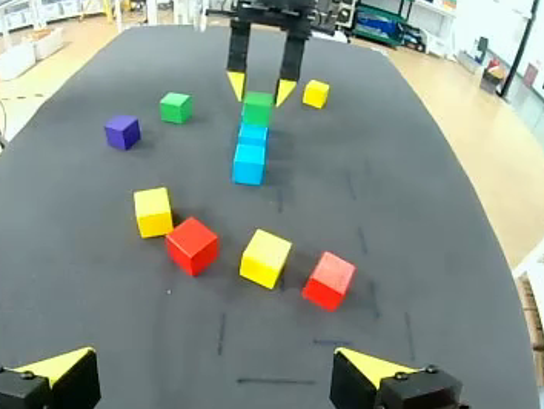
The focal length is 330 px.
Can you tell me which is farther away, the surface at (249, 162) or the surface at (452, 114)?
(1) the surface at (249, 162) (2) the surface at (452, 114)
2
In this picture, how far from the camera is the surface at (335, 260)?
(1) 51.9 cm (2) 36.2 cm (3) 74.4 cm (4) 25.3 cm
4
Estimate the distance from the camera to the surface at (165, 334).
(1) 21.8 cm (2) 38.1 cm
1
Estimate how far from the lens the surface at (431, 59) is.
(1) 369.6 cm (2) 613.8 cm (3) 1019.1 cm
1
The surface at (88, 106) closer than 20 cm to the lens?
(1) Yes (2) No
2
